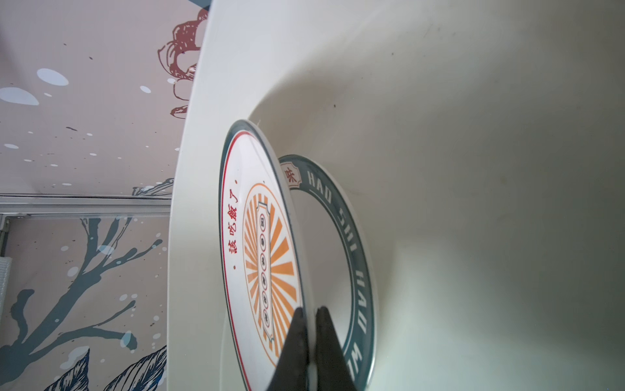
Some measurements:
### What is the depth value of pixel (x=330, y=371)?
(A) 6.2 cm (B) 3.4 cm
A

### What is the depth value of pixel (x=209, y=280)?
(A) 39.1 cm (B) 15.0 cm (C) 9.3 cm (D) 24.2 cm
D

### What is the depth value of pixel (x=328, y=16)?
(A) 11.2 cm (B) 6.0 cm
A

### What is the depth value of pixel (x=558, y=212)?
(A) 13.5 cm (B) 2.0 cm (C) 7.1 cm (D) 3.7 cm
C

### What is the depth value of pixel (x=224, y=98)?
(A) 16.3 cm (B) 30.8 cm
A

